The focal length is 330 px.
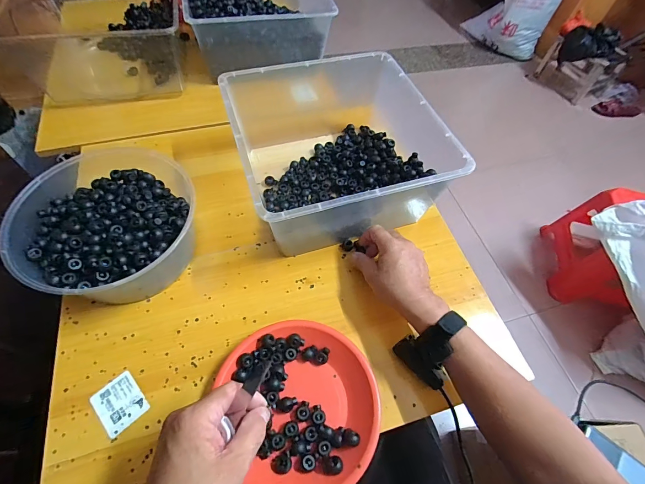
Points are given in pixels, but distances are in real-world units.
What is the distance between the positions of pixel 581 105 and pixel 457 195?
0.81m

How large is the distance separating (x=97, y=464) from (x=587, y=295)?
3.988 ft

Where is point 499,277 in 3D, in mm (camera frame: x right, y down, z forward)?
(578, 115, 1066)

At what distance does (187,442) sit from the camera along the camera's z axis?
262mm

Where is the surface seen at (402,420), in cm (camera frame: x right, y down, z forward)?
(10.0, 22.3, 40.6)

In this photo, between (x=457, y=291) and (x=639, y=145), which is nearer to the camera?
(x=457, y=291)

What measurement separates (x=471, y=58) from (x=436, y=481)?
174.3 cm

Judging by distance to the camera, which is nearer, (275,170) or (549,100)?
(275,170)

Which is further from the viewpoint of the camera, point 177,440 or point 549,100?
point 549,100

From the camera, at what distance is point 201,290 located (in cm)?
47.8

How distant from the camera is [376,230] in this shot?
46.7cm

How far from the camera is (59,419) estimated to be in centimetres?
38.4

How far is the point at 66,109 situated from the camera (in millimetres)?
630

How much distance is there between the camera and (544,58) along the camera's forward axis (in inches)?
58.06

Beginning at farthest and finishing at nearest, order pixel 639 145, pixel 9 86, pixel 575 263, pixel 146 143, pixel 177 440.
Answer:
pixel 639 145
pixel 9 86
pixel 575 263
pixel 146 143
pixel 177 440

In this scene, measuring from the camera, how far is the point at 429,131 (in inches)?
19.61

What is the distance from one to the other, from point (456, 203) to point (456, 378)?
898mm

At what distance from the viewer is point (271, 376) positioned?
40.7 cm

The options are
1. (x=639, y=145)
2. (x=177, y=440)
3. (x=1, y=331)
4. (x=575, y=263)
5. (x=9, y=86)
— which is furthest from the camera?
(x=639, y=145)

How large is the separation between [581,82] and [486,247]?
902 mm

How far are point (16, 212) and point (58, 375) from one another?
21.3 centimetres

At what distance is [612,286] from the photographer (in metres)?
0.92

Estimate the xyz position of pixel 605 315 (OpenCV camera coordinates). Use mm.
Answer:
(810, 209, 933)
